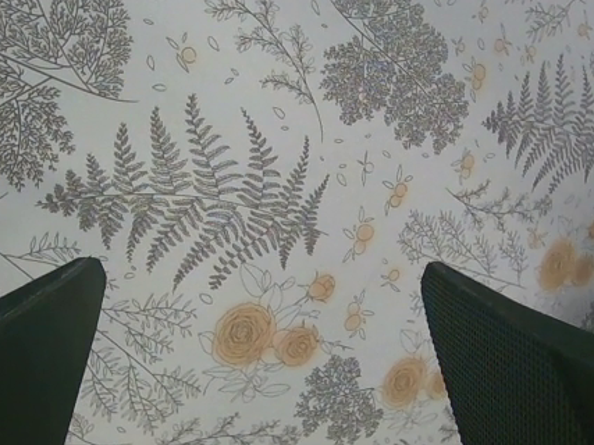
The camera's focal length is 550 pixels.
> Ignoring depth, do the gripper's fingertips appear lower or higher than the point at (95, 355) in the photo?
Higher.
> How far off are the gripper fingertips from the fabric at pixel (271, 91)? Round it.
6 inches.
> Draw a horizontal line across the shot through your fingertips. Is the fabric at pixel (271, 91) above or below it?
Above.
